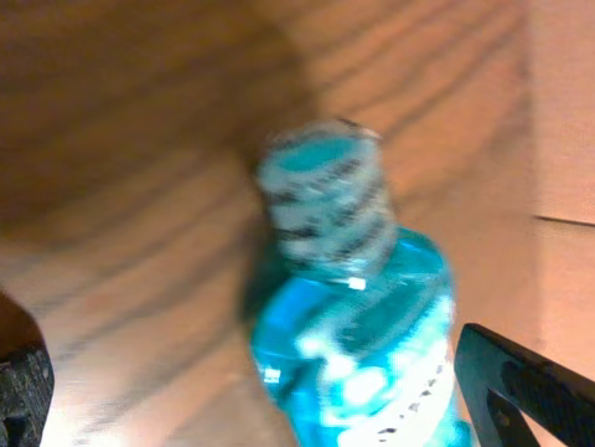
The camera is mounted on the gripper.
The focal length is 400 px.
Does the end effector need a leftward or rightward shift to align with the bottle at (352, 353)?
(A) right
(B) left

(A) right

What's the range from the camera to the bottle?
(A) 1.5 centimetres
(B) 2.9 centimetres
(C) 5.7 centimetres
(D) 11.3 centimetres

(D) 11.3 centimetres

